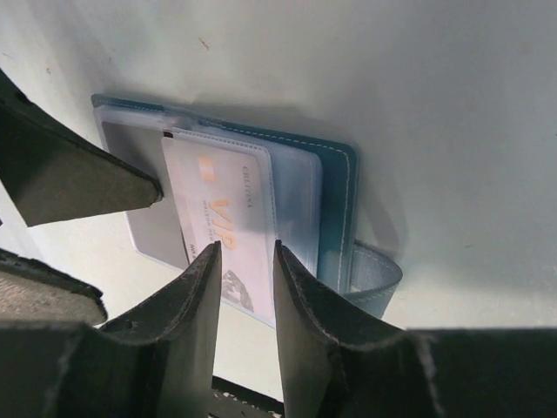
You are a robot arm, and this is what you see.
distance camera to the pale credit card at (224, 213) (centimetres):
15
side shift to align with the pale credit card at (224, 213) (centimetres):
1 left
